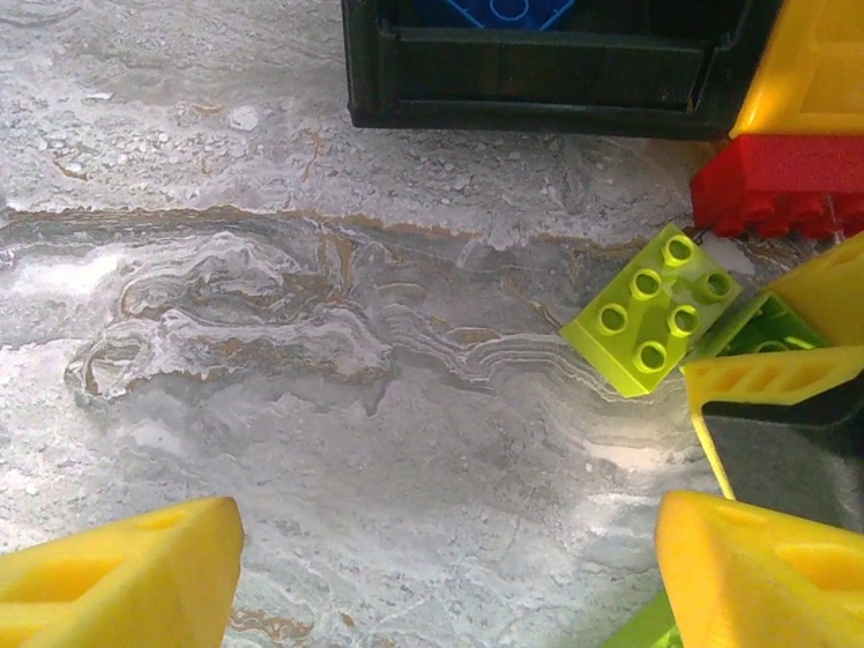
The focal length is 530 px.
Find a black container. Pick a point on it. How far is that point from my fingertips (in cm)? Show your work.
Where the fingertips would meet: at (446, 524), depth ≈ 9.3 cm
Black container: at (640, 68), depth ≈ 15.4 cm
Ahead = object depth - fingertip depth = 15.4 - 9.3 = 6.1 cm
Right of the fingertips ≈ 5.8 cm
Down from the fingertips ≈ -11.0 cm
Total distance = √(ahead² + right² + down²) = √(6.1² + 5.8² + (-11.0)²) = 13.9 cm
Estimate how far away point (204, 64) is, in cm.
19.6
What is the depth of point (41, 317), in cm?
17.4
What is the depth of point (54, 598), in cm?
6.9
